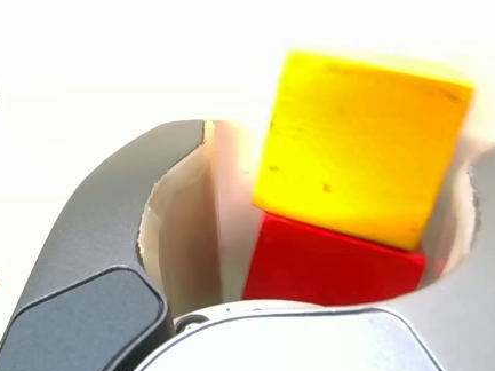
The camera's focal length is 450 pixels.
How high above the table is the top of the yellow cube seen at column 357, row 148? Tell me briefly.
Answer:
Its top is 4.0 centimetres up.
